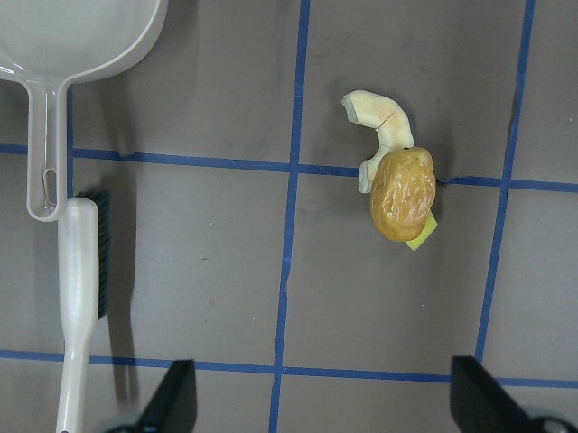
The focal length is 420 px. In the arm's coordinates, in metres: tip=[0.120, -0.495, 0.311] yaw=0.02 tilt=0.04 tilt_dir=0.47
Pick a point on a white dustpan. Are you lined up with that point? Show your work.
White dustpan: pixel (59, 44)
Where the gripper would land: (294, 245)
Error right in the image ≈ -0.238 m
Error up in the image ≈ 0.217 m
Image right, in the arm's axes = (cos(yaw), sin(yaw)) = (cos(0.02), sin(0.02)) = (1.000, 0.020)
Image up, in the arm's axes = (-sin(yaw), cos(yaw)) = (-0.020, 1.000)
Move = error right · image right + error up · image up = -0.238 · (1.000, 0.020) + 0.217 · (-0.020, 1.000) = (-0.242, 0.212) m
Target = tip + move = (0.120, -0.495) + (-0.242, 0.212) = (-0.122, -0.283) m
Distance to move = √((-0.242)² + 0.212²) = 0.322 m
Lined up (within 0.02 m)? 0.322 ≥ 0.02, so no
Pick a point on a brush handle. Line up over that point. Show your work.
Brush handle: pixel (79, 221)
Where the gripper would land: (294, 245)
Error right in the image ≈ -0.208 m
Error up in the image ≈ 0.038 m
Image right, in the arm's axes = (cos(yaw), sin(yaw)) = (cos(0.02), sin(0.02)) = (1.000, 0.020)
Image up, in the arm's axes = (-sin(yaw), cos(yaw)) = (-0.020, 1.000)
Move = error right · image right + error up · image up = -0.208 · (1.000, 0.020) + 0.038 · (-0.020, 1.000) = (-0.209, 0.034) m
Target = tip + move = (0.120, -0.495) + (-0.209, 0.034) = (-0.089, -0.461) m
Distance to move = √((-0.209)² + 0.034²) = 0.212 m
Already lined up (within 0.02 m)? 0.212 ≥ 0.02, so no
